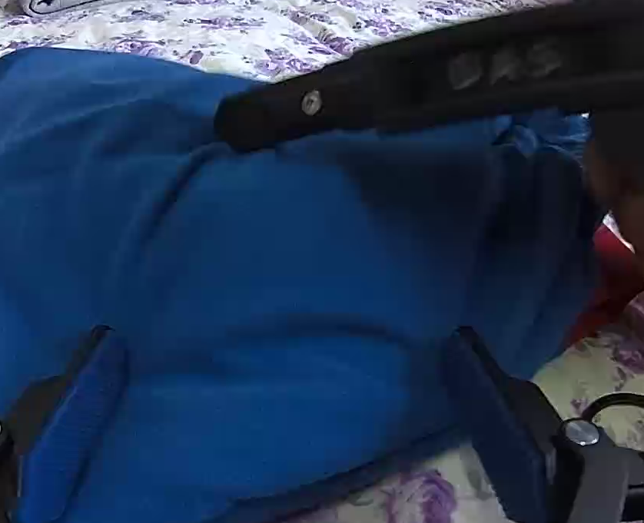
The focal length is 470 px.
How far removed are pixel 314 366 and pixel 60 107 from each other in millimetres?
110

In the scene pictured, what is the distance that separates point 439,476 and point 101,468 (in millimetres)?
75

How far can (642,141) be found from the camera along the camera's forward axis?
9.4 cm

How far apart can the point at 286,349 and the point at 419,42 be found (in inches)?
2.59

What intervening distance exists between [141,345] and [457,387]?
0.071 metres

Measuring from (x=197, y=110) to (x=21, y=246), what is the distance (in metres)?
0.062

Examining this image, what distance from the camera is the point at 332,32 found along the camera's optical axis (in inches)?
14.57

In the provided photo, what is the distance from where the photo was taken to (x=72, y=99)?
12.8 centimetres

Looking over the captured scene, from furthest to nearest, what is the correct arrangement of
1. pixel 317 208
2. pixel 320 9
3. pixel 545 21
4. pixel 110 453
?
1. pixel 320 9
2. pixel 317 208
3. pixel 110 453
4. pixel 545 21

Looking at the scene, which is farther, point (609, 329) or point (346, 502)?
point (609, 329)

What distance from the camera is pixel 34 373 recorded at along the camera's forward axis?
0.094m

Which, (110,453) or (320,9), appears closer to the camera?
(110,453)

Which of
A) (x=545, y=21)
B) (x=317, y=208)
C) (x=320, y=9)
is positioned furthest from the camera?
(x=320, y=9)

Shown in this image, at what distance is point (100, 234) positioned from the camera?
107 millimetres

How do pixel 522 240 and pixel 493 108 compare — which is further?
pixel 522 240

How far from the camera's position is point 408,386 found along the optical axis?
0.103m

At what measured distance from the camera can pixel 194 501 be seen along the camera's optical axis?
0.082 m

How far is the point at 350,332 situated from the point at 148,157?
0.067m

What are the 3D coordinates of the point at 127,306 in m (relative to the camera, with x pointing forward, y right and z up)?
(0.102, -0.045, -0.011)

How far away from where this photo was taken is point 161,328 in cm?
10.1

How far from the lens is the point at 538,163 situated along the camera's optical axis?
0.128 metres

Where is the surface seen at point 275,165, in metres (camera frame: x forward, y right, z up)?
(0.111, -0.011, 0.023)

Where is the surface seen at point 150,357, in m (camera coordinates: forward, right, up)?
(0.099, -0.038, -0.022)
